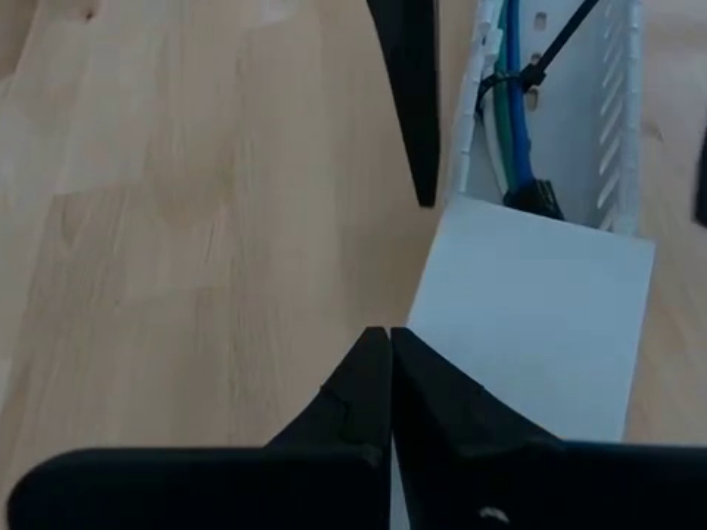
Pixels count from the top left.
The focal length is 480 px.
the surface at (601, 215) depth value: 18.5 centimeters
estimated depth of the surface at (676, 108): 20.7 centimeters
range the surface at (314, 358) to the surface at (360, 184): 7.7 centimeters
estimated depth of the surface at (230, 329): 17.9 centimeters
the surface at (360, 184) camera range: 20.4 centimeters
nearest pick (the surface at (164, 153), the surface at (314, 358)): The surface at (314, 358)
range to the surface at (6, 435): 16.8 centimeters
